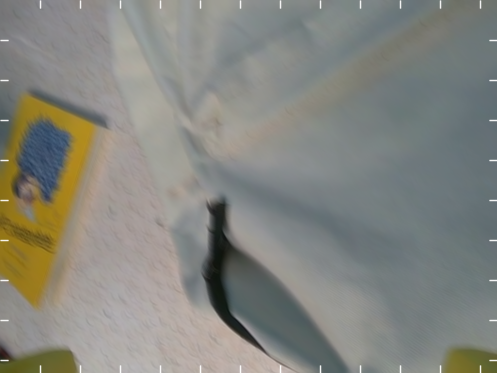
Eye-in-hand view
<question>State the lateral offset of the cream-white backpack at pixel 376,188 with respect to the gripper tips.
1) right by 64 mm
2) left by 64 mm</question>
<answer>1</answer>
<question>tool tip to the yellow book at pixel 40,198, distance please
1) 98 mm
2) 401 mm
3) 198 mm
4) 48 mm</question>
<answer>2</answer>
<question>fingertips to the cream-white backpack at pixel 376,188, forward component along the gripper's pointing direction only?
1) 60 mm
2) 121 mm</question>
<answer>2</answer>
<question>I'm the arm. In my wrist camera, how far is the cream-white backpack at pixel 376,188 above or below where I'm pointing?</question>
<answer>up by 4 mm</answer>
